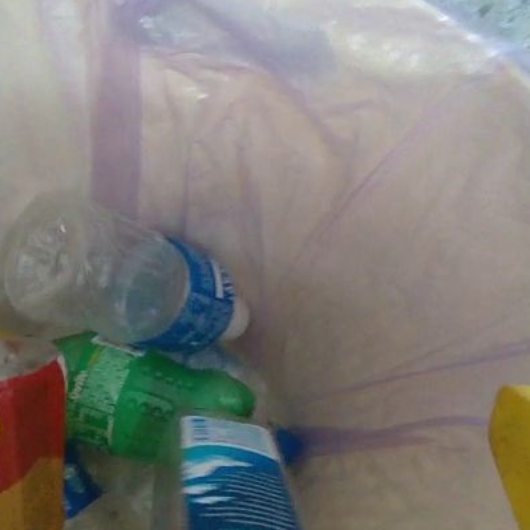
Measured from the fingertips, the bin at x=400, y=237 is 15.0 cm away.
